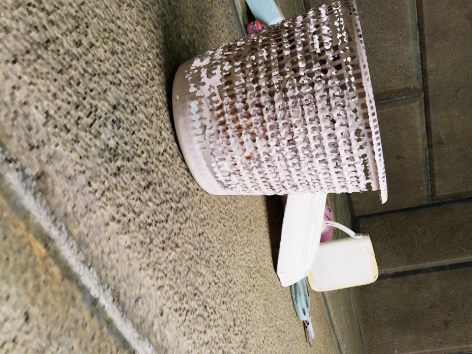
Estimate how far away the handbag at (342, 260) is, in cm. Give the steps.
Edge pixels: (328, 220), (328, 291)
True size across the line of sight ≈ 16.3 cm
Size in the image = 291 - 220 = 71 px
Focal length ≈ 450 px
Distance = focal length × true size / size in the image = 450 × 16.3 / 71 = 103.3 cm
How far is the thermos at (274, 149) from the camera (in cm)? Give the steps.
Edge pixels: (272, 103), (272, 195)
True size across the line of sight ≈ 15.1 cm
Size in the image = 195 - 103 = 92 px
Distance = focal length × true size / size in the image = 450 × 15.1 / 92 = 73.9 cm
